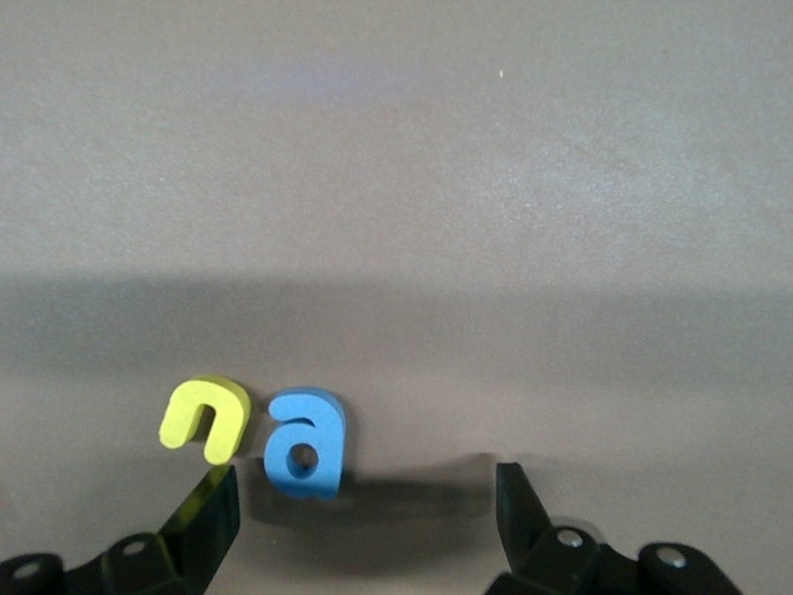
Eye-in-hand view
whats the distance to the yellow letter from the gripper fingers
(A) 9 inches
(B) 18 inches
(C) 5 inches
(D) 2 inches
D
